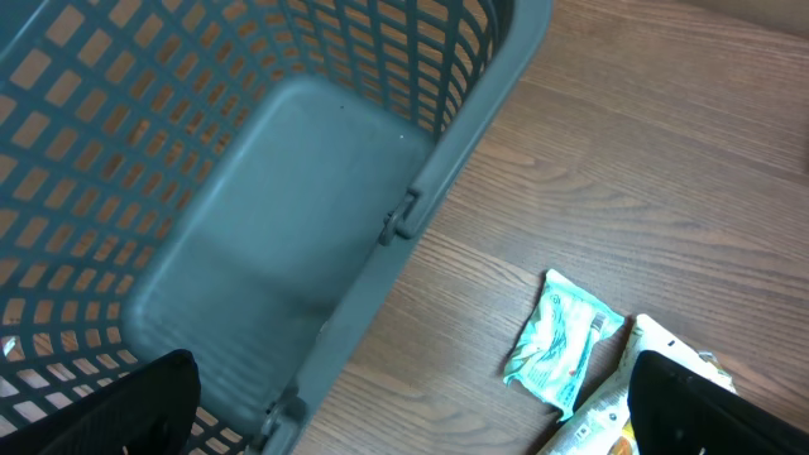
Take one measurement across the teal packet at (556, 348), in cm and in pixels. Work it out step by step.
Physical span ≈ 11.4 cm
Edges: (532, 393), (587, 293)
Apparent span = √((587 − 532)² + (393 − 293)²) = 114 px
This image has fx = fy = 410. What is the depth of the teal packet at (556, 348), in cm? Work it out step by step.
Distance = focal length × physical span ÷ apparent span = 410 × 11.4 ÷ 114 = 41.0 cm
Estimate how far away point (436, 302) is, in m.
0.446
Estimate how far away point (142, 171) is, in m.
0.379
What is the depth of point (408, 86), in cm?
38.0
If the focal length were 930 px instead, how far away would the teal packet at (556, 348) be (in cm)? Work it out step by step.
Distance = focal length × physical span ÷ apparent span = 930 × 11.4 ÷ 114 = 93.0 cm
